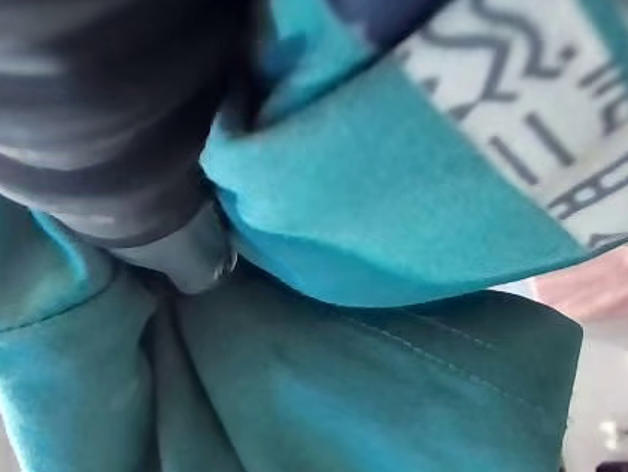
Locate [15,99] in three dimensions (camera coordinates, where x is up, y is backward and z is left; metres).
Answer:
(0.024, -0.077, 0.053)

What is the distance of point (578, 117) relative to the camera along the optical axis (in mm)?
81

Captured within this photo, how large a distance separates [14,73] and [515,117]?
0.08 m

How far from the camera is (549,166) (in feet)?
0.29

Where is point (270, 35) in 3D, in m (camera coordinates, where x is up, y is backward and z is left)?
(0.033, -0.073, 0.007)

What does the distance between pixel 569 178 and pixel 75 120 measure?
86 mm

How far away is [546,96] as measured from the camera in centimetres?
8.3

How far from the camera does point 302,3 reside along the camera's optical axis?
74 mm

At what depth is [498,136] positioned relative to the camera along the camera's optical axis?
0.305 ft

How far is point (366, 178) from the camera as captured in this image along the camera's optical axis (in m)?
0.09

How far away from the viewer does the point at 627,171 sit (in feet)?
0.27

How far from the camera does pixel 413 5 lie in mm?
90

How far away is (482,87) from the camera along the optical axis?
3.37 inches

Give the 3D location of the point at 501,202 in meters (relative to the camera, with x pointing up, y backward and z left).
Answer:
(0.007, -0.097, -0.040)
